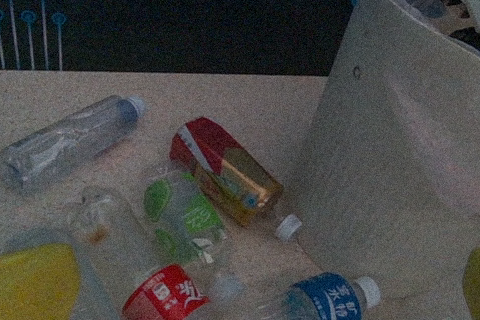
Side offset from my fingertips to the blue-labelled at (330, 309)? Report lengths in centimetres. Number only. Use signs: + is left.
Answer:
-5.5
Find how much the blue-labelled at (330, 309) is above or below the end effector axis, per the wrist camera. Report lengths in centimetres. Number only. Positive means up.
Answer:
-23.4
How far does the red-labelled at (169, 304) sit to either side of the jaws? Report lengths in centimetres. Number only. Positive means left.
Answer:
8.1
